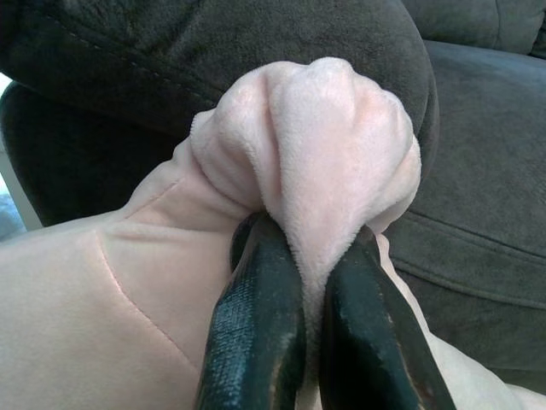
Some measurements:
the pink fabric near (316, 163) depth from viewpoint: 0.070 m
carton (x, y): not in view
